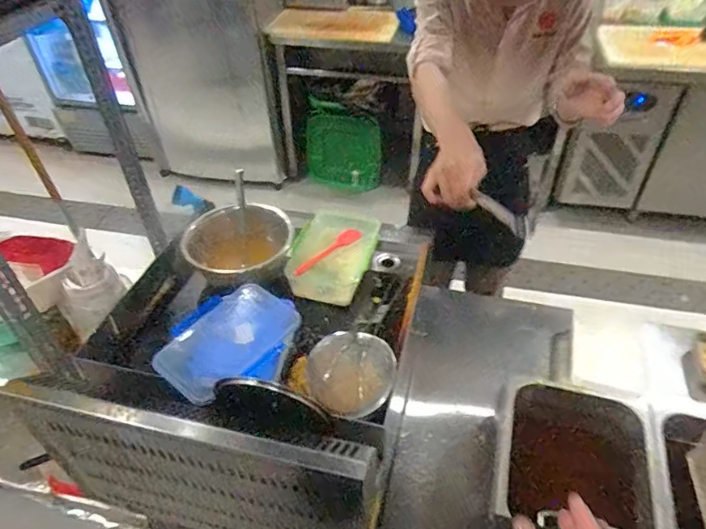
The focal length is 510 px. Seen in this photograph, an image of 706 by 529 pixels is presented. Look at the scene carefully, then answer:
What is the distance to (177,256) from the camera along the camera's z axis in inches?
43.31

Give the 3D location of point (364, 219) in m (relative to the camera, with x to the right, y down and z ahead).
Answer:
(0.029, -0.111, 1.248)

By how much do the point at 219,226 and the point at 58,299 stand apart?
1.231ft

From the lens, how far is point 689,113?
7.954 ft

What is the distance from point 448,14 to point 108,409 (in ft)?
3.155

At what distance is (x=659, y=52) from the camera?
2.151 m

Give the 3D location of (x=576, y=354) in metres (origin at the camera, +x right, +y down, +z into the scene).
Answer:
(0.526, 0.213, 1.195)

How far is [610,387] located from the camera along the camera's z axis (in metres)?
1.106

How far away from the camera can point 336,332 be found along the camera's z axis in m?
1.011

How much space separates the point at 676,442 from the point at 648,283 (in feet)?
4.852

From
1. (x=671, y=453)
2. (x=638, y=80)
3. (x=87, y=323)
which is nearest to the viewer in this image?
(x=671, y=453)

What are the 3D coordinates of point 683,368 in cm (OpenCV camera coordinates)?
(80.6, 25.3, 123.5)

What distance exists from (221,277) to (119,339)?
239 mm

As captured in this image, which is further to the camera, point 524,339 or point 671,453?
point 524,339

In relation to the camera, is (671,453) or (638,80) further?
(638,80)

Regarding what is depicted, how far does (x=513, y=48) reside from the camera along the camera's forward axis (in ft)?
3.475

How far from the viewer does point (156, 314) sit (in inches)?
41.59

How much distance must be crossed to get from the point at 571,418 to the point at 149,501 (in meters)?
0.821

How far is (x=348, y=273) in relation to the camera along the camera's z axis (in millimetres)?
1130

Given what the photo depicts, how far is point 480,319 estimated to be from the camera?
1.350m

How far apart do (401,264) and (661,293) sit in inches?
59.62

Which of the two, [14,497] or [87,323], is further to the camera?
[14,497]

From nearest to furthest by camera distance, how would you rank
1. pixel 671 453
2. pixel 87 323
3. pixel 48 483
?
pixel 671 453 < pixel 87 323 < pixel 48 483
